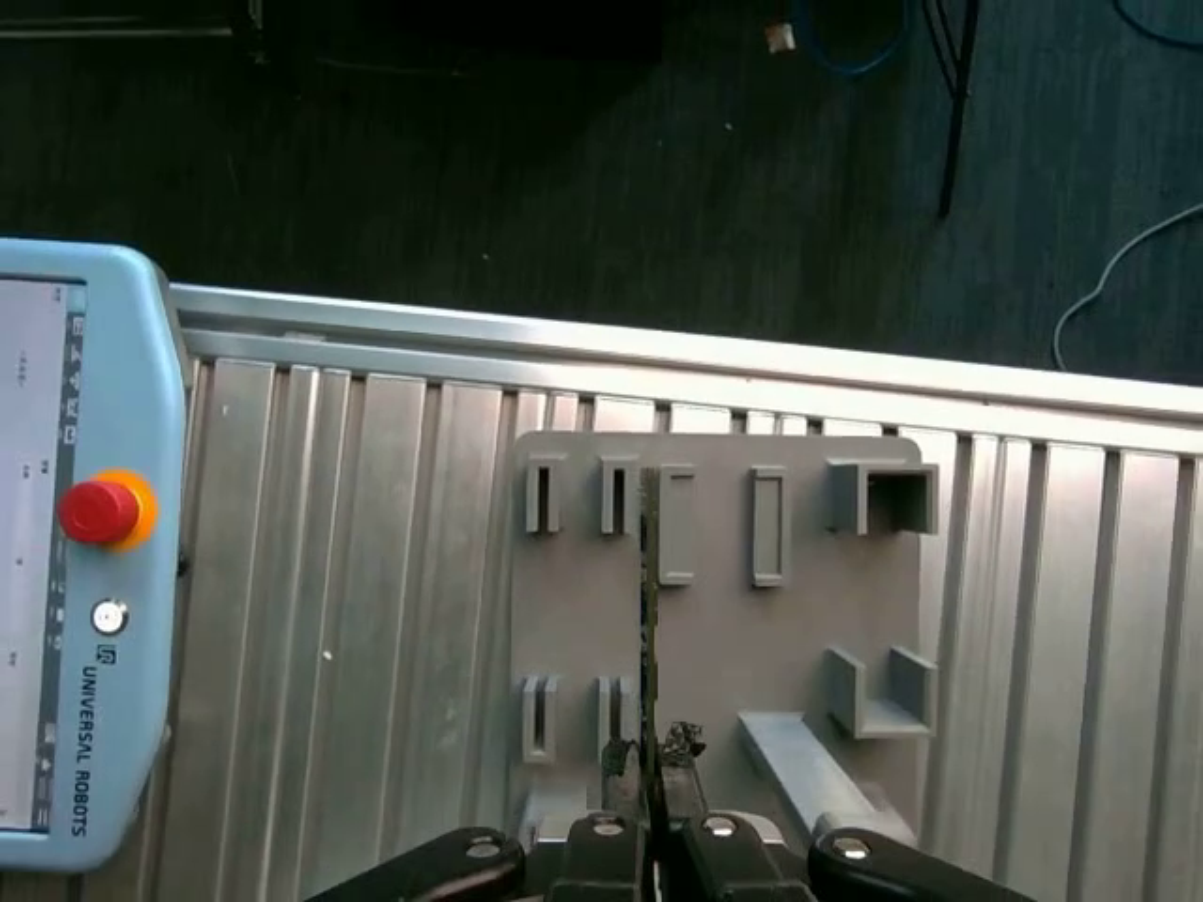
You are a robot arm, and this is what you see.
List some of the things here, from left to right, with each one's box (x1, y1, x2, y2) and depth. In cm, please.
gray metal bar: [173, 284, 1203, 423], 37.9 cm
gray plastic fixture board: [509, 432, 938, 836], 37.7 cm
blue cable: [793, 0, 914, 79], 119.2 cm

